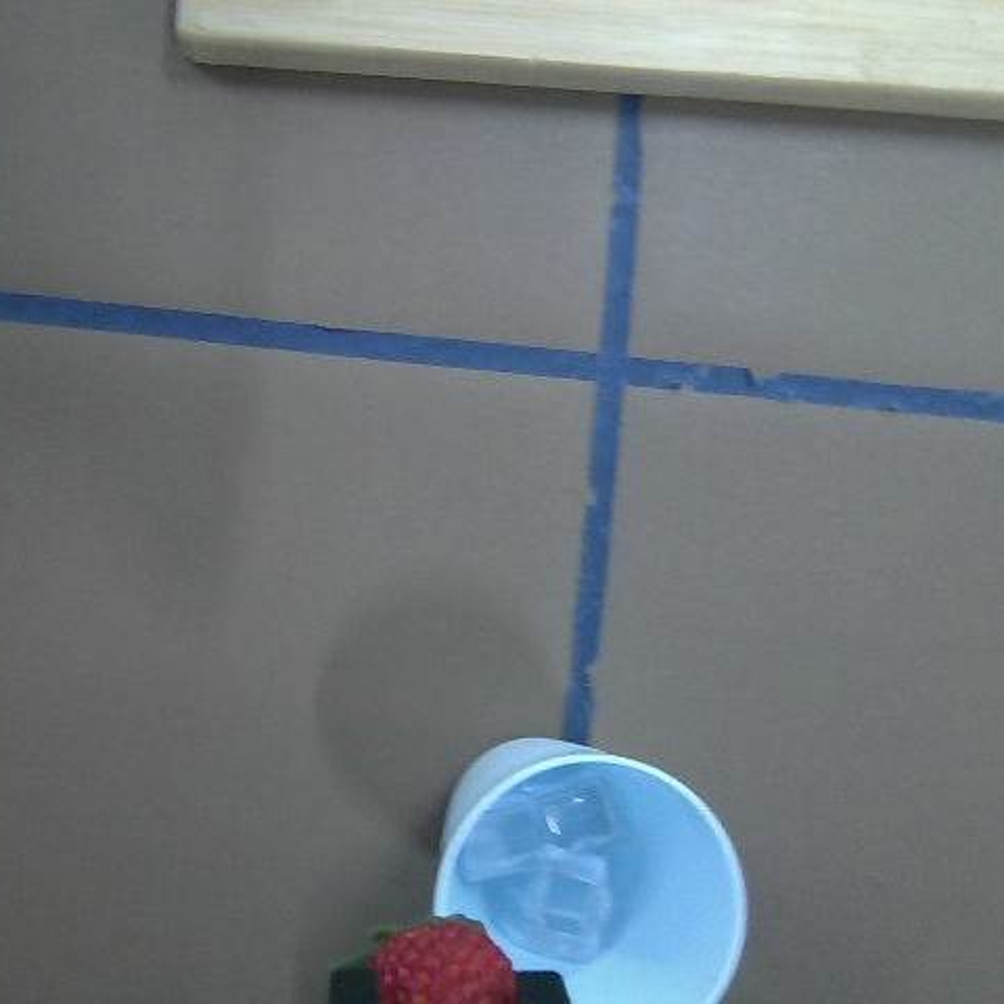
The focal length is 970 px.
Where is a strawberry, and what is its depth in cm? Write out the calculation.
Pixel: (442, 961)
Edges: (371, 961), (509, 961)
Apparent size = 509 - 371 = 138 px
True size ≈ 2.4 cm
Distance = focal length * true size / apparent size = 970 * 2.4 / 138 = 16.9 cm
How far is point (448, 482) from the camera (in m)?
0.330
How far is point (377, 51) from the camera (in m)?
0.325
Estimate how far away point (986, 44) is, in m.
0.328
